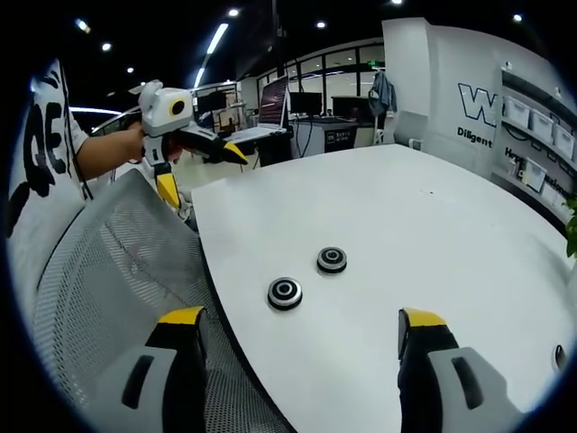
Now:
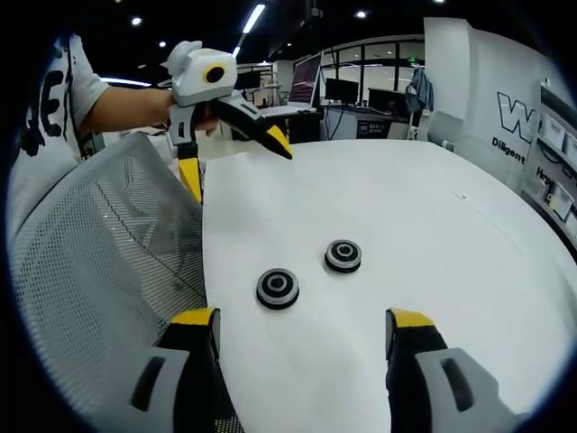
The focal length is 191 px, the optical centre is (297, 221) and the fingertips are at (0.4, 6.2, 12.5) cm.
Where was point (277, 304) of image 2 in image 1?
[285, 305]
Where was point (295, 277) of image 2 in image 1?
[297, 282]
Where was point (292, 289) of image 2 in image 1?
[297, 292]
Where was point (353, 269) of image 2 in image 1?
[341, 269]
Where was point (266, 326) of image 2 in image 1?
[280, 324]
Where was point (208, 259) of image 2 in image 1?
[216, 277]
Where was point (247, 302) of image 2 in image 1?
[260, 306]
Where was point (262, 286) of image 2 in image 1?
[273, 292]
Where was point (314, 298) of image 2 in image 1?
[313, 297]
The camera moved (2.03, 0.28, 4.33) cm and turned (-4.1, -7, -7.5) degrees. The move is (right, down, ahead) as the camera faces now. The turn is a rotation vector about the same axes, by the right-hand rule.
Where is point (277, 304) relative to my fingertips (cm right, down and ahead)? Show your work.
Match in image 1: (285, 305)
Lens distortion: small
Without the rotation = (285, 305) rotated by (4.1, 7, 7.5) degrees = (299, 288)
Shift in x = 299 − 277 = 22 px
Pixels from centre = 299 − 297 = 2 px
Depth = (focal length × move right − pixels from centre × move ahead) ÷ shift = (191 × 2.03 − 2 × 4.33) ÷ 22 = (387.73 − 8.66) ÷ 22 = 379.07 ÷ 22 = 17.2 cm
Right of the camera ≈ -1.9 cm
Down from the camera ≈ 8.0 cm
Offset = (right, down, depth) − fingertips = (-1.9, 8.0, 17.2) − (0.4, 6.2, 12.5) = (-2.3, 1.8, 4.7) cm
Between the fingers? no
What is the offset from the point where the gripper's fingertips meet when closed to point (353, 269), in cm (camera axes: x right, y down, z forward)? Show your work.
Match in image 1: (341, 269)
Lens distortion: small
Without the rotation = (341, 269) rotated by (4.1, 7, 7.5) degrees = (359, 263)
Shift in x = 359 − 353 = 6 px, too small to triangulate
Depth ≈ 20.4 cm
Right of the camera ≈ 6.4 cm
Down from the camera ≈ 5.4 cm
Offset = (right, down, depth) − fingertips = (6.4, 5.4, 20.4) − (0.4, 6.2, 12.5) = (6.0, -0.8, 7.9) cm
Between the fingers? no
